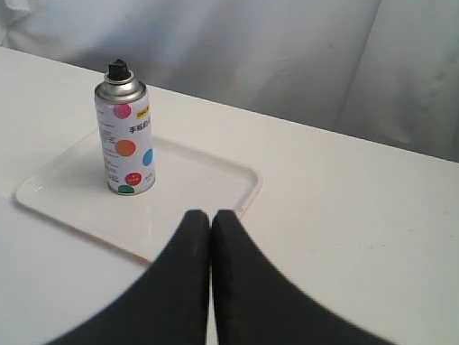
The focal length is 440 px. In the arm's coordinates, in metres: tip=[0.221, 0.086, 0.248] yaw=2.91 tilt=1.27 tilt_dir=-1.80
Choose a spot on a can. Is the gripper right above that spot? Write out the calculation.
Can: pixel (121, 97)
Going straight down, the gripper lands: below the image
Offset right in the image ~ -0.082 m
Offset up in the image ~ 0.319 m
Image right, in the arm's axes = (cos(yaw), sin(yaw)) = (cos(2.91), sin(2.91)) = (-0.973, 0.230)
Image up, in the arm's axes = (-sin(yaw), cos(yaw)) = (-0.230, -0.973)
Move = offset right * image right + offset up * image up = -0.082 * (-0.973, 0.230) + 0.319 * (-0.230, -0.973) = (0.006, -0.329) m
Goal = tip + move = (0.221, 0.086) + (0.006, -0.329) = (0.227, -0.243) m
Distance to move = sqrt(0.006**2 + (-0.329)**2) = 0.329 m
Lined up (within 0.02 m)? 0.329 >= 0.02, so no
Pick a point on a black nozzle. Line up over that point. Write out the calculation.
Black nozzle: pixel (119, 72)
Going straight down, the gripper lands: below the image
Offset right in the image ~ -0.086 m
Offset up in the image ~ 0.338 m
Image right, in the arm's axes = (cos(yaw), sin(yaw)) = (cos(2.91), sin(2.91)) = (-0.973, 0.230)
Image up, in the arm's axes = (-sin(yaw), cos(yaw)) = (-0.230, -0.973)
Move = offset right * image right + offset up * image up = -0.086 * (-0.973, 0.230) + 0.338 * (-0.230, -0.973) = (0.006, -0.349) m
Goal = tip + move = (0.221, 0.086) + (0.006, -0.349) = (0.227, -0.263) m
Distance to move = sqrt(0.006**2 + (-0.349)**2) = 0.349 m
Already lined up (within 0.02 m)? 0.349 >= 0.02, so no
